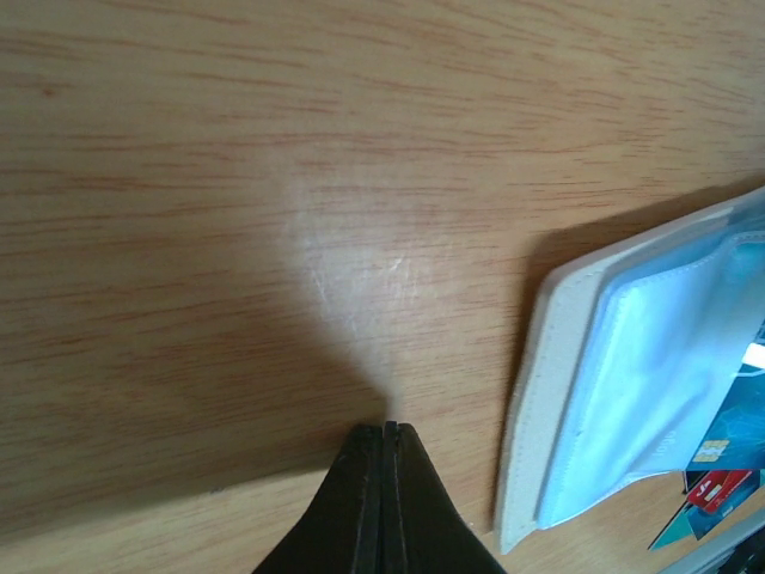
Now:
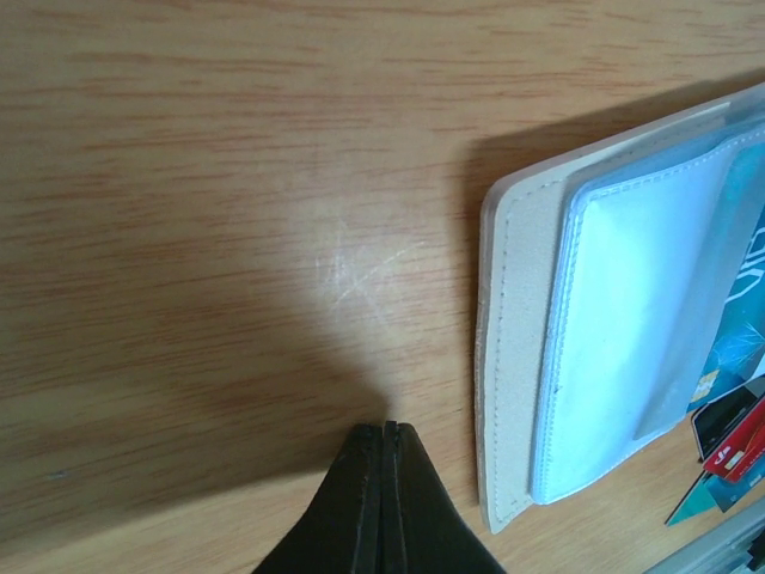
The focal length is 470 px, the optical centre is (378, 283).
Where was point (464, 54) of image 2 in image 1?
[544, 172]
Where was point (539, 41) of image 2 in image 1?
[601, 160]
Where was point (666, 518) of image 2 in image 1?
[650, 543]
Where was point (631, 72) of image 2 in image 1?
[666, 179]
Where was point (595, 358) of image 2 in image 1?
[614, 408]
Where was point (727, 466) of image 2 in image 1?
[706, 498]
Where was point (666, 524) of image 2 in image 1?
[649, 549]
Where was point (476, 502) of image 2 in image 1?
[491, 528]
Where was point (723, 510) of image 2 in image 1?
[698, 537]
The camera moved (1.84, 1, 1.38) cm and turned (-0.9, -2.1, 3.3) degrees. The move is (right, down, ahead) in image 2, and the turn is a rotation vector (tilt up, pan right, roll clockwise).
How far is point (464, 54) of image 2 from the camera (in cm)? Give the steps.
Match in image 1: (544, 172)
Lens distortion: small
Corrected for the turn = (544, 172) rotated by (0.9, 2.1, -3.3) degrees = (557, 153)
Disparity in y = 153 − 54 = 99 px
Pixels from centre = 153 − 283 = -130 px
Depth = (focal length × move down − pixels from centre × move ahead) / disparity = (470 × 1 − (-130) × 1.38) / 99 = (470 − (-179.4)) / 99 = 649.4 / 99 = 6.6 cm
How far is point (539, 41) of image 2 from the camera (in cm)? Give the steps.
Match in image 1: (601, 160)
Lens distortion: small
Corrected for the turn = (601, 160) rotated by (0.9, 2.1, -3.3) degrees = (616, 136)
Disparity in y = 136 − 41 = 95 px
Pixels from centre = 136 − 283 = -147 px
Depth = (focal length × move down − pixels from centre × move ahead) / disparity = (470 × 1 − (-147) × 1.38) / 95 = (470 − (-202.86)) / 95 = 672.86 / 95 = 7.1 cm
